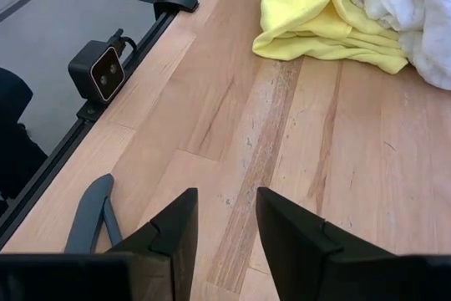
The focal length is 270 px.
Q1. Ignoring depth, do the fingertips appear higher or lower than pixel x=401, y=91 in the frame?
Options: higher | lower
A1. lower

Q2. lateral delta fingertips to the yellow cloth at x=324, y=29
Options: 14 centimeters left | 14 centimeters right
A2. 14 centimeters right

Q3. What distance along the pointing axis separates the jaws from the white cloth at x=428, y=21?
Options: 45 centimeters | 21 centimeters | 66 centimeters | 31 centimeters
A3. 21 centimeters

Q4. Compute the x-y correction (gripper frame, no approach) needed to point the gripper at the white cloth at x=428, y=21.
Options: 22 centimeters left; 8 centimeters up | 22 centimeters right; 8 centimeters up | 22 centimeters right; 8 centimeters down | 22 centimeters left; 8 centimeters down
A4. 22 centimeters right; 8 centimeters up

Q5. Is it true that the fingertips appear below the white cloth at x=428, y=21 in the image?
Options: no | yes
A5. yes

